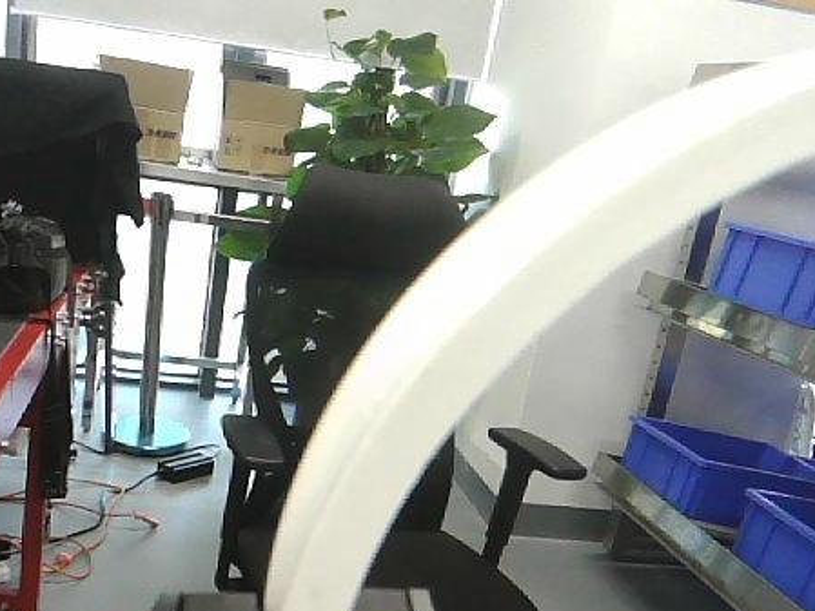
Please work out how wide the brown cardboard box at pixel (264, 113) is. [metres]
0.209 m
